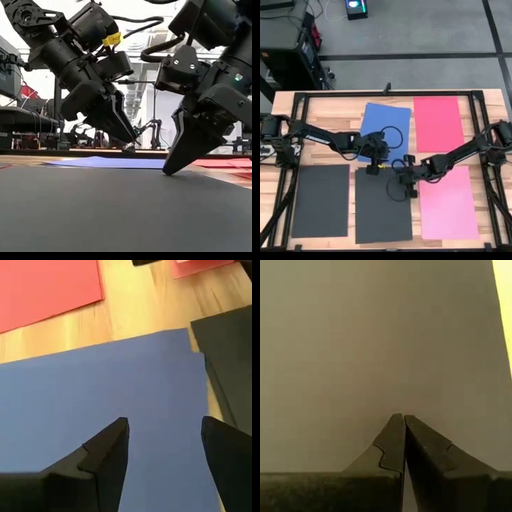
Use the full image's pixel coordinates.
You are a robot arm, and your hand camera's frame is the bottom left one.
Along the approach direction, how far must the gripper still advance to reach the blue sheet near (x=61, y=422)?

~5.6 centimeters

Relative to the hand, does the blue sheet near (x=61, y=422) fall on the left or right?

left

